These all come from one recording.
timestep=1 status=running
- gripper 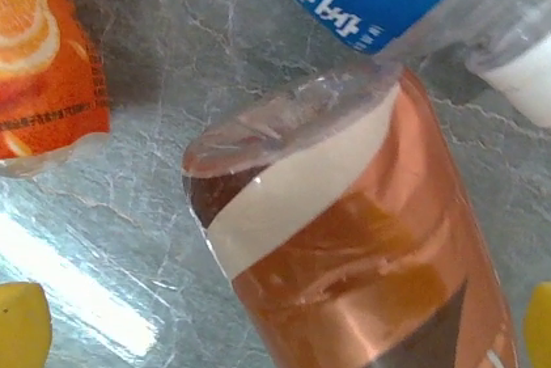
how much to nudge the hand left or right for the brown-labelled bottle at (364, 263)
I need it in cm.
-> right 1.4 centimeters
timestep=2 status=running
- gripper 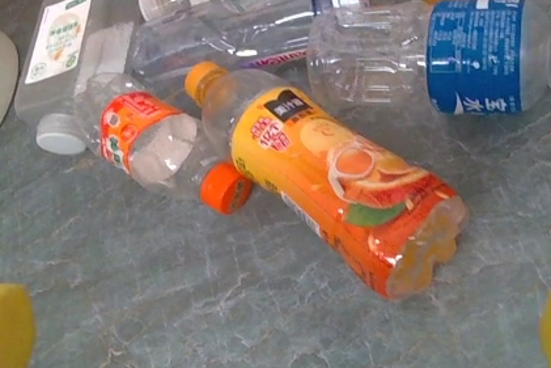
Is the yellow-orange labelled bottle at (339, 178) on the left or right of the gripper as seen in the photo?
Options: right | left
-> right
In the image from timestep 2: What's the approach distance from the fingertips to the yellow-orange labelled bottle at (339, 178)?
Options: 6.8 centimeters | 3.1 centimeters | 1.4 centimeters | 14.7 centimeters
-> 14.7 centimeters
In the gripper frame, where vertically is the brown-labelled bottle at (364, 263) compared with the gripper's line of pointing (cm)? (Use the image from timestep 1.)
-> up 0.8 centimeters
